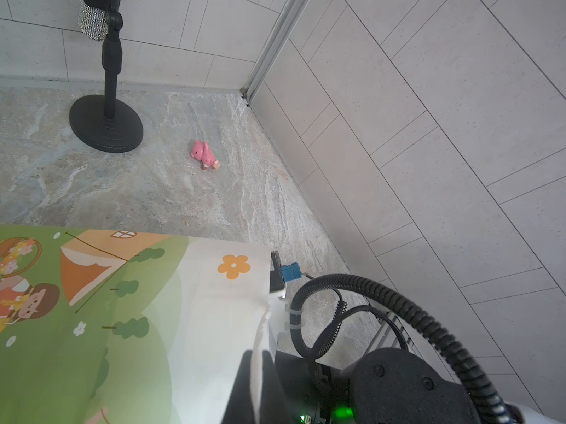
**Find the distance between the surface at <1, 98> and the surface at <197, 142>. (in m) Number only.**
0.300

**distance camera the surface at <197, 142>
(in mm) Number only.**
488

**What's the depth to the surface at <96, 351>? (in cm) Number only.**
14.8

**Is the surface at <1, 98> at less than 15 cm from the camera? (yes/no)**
no

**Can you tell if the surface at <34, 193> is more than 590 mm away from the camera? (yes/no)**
no

